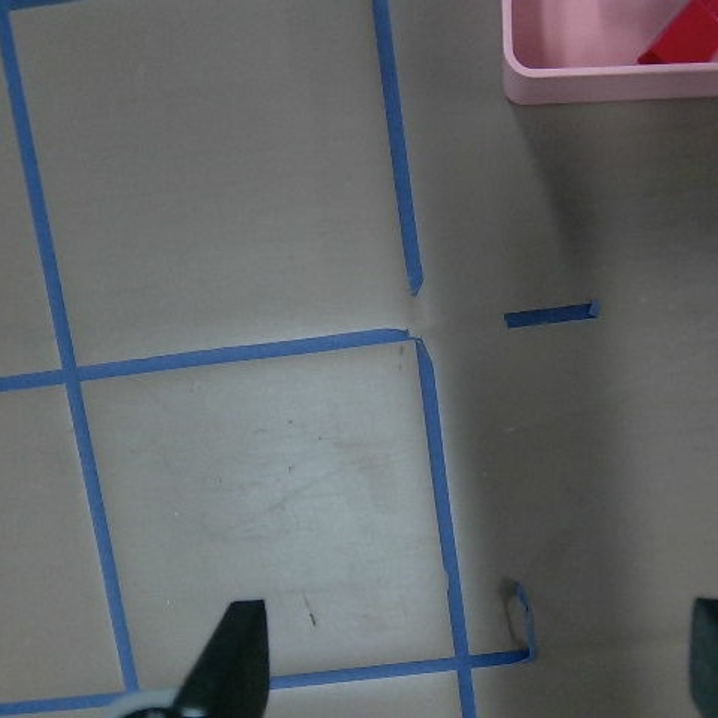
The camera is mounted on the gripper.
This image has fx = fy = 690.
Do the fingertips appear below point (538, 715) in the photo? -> No.
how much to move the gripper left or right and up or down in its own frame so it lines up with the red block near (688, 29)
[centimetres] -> Right: 13.6 centimetres, then up: 22.2 centimetres.
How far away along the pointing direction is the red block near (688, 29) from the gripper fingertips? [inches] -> 10.6 inches.
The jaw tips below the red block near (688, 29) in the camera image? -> Yes.
